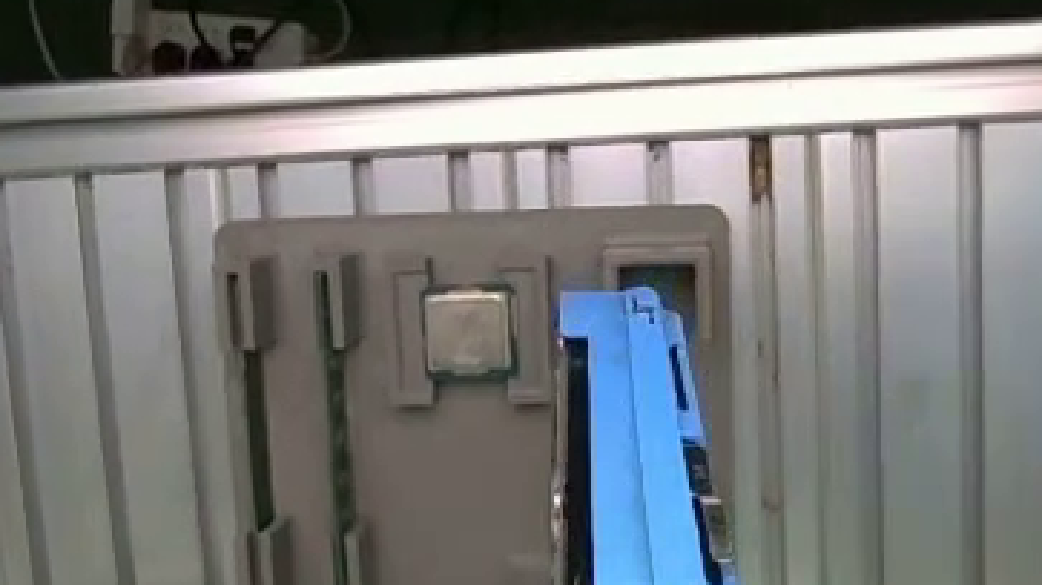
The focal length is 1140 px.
To pick up the square silver processor chip, how wide is it across?
3.5 cm
What's the z-distance of the grey parts holder from the camera?
45.4 cm
